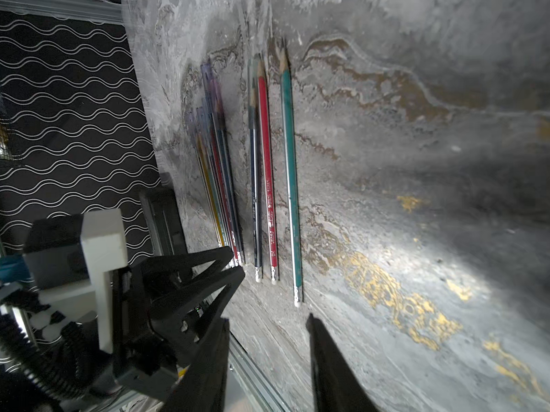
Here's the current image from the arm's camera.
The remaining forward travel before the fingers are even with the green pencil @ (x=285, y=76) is 10cm.
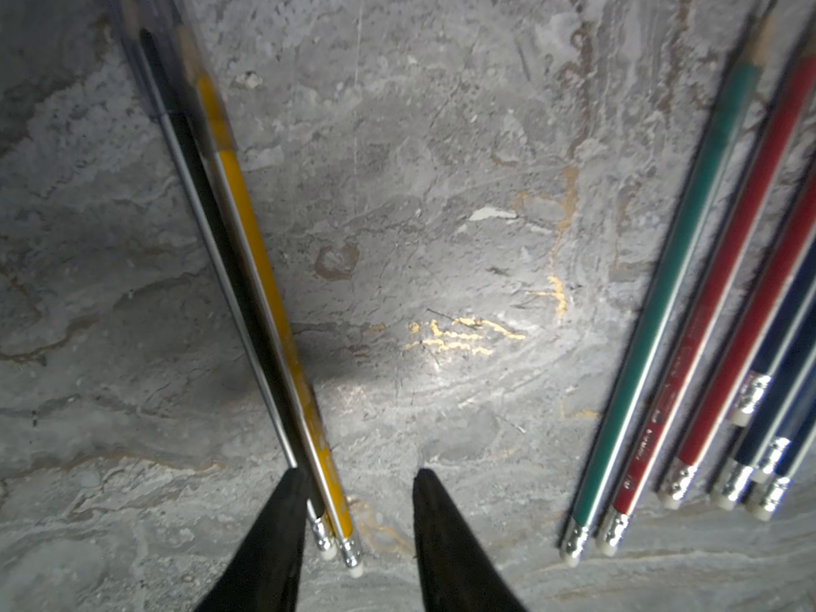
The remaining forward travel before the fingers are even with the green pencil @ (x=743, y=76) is 5cm.
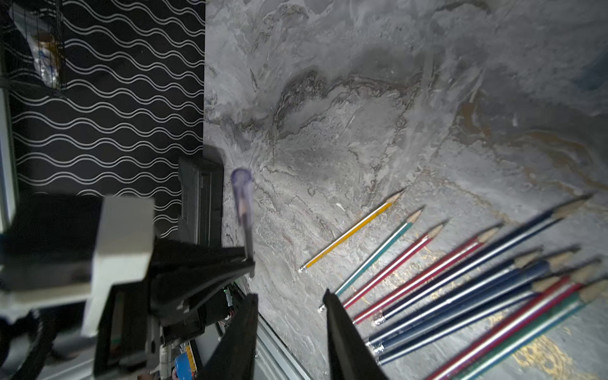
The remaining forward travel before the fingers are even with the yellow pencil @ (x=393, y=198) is 12cm.
